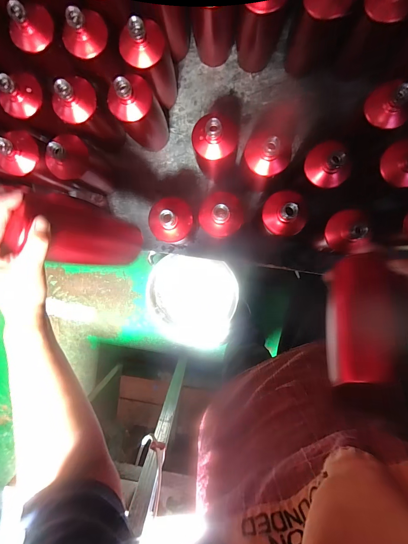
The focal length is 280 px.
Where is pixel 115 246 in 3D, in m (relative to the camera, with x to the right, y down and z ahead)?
(-0.140, -0.040, 0.446)

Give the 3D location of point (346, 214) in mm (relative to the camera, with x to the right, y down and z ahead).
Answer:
(241, -97, 474)

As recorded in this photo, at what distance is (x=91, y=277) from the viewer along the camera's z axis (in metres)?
1.237

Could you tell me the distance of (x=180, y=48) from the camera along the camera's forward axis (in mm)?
587

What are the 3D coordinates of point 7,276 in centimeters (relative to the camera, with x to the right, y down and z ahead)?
(-21.1, 0.5, 30.2)

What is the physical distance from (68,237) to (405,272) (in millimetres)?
435

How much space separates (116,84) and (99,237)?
24.7cm

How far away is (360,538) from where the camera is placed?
0.148 meters

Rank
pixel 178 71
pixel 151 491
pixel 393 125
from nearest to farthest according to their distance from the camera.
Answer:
pixel 393 125 → pixel 151 491 → pixel 178 71

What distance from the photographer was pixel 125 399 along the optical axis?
1.218m

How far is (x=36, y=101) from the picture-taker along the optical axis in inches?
19.65

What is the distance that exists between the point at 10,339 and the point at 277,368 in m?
0.459

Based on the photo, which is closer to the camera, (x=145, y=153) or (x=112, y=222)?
(x=112, y=222)

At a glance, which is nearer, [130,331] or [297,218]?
[297,218]

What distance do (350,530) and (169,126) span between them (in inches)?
27.64

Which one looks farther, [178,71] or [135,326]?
[135,326]

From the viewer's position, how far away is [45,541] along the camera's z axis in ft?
0.725

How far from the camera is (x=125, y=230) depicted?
440mm

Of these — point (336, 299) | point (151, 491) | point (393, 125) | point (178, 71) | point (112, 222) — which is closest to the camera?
point (336, 299)

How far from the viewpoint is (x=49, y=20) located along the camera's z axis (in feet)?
1.584

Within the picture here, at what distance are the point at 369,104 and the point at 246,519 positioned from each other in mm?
577

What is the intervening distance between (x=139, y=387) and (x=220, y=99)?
1.093 metres

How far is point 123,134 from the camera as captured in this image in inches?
24.88
